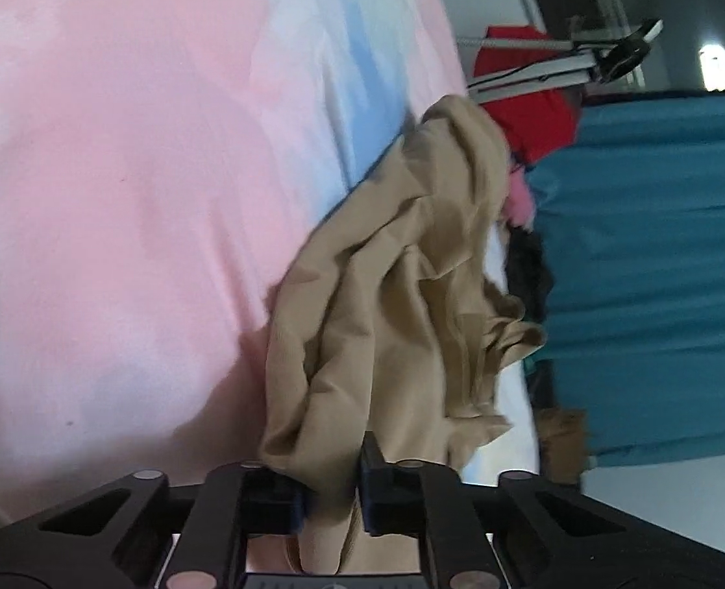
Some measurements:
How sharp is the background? Somewhat blurry and soft.
Which is closer to where the photo was taken from, the spot at [84, 350] or the spot at [533, 102]? spot at [84, 350]
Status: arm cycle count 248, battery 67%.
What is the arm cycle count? 248 cycles
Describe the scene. A crumpled tan cloth lies on a pastel pink and blue sheet, with the black gripper fingers at the bottom of the view. The view is tilted, and a teal curtain-like cloth and a red item appear in the background.
How far apart are the teal cloth at [708, 264] and the spot at [559, 63] in real space, point to point? Measure in centimeters. Leave out the unit. 106.2
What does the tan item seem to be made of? It seems to be made of soft woven fabric.
Tell me how far into the scene the spot at [559, 63] sits, measured from the camera. Measure in centimeters. Leave out the unit. 96.9
